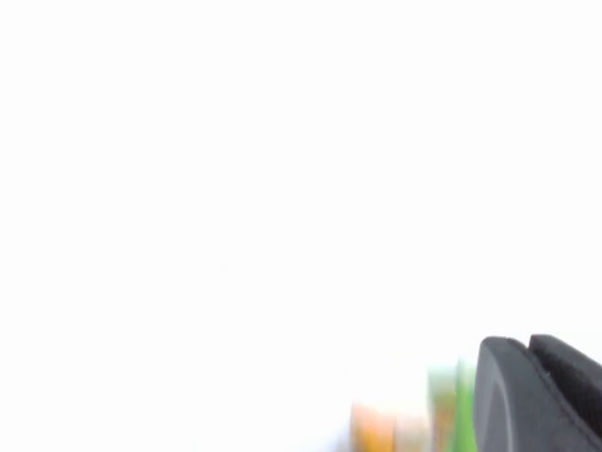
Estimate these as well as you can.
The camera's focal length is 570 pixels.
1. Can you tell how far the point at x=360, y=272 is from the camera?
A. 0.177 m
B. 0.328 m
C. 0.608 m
C
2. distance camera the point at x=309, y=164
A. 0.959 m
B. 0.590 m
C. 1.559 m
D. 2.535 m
B
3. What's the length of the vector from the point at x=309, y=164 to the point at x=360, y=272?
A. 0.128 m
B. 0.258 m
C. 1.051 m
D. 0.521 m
A
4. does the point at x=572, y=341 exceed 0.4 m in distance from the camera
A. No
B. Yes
B
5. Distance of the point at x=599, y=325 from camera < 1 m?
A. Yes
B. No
A
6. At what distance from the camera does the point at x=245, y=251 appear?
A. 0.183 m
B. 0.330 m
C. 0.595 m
C
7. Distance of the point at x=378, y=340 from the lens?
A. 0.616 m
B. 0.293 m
A
